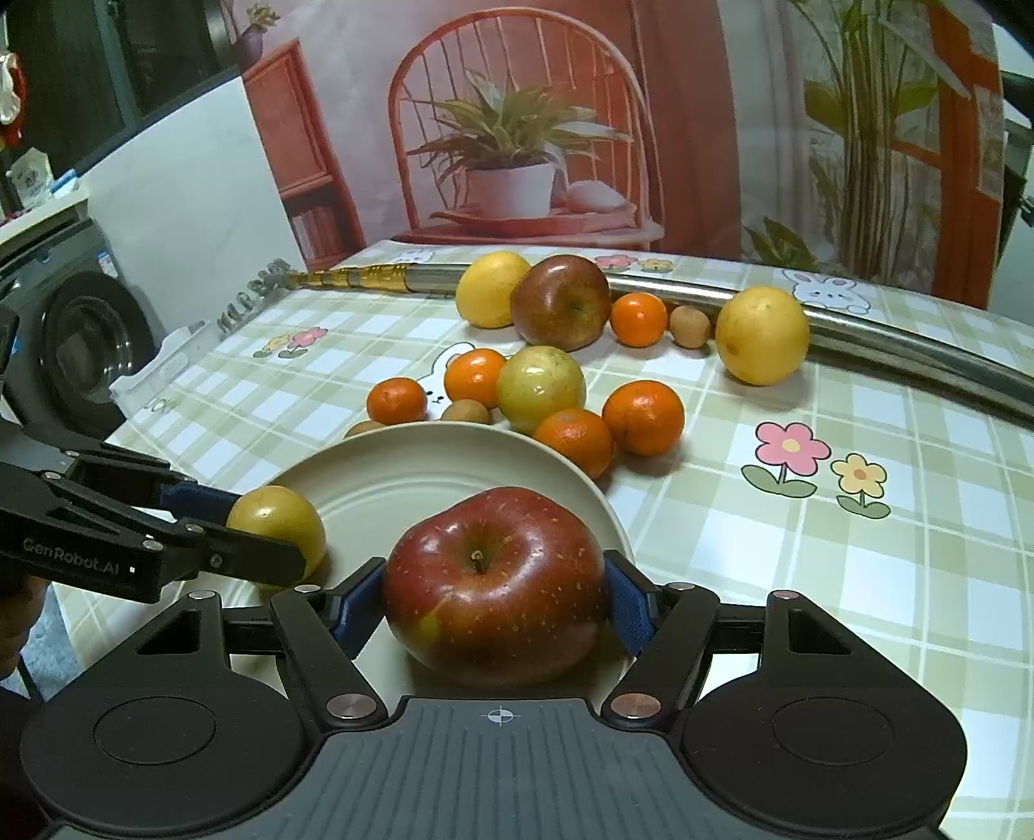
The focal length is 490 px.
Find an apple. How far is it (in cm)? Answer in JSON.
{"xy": [497, 596], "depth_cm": 10.8}
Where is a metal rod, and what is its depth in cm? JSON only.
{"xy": [874, 345], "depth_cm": 22.4}
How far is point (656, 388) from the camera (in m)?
0.22
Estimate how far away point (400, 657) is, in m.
0.17
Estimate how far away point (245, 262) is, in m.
1.25
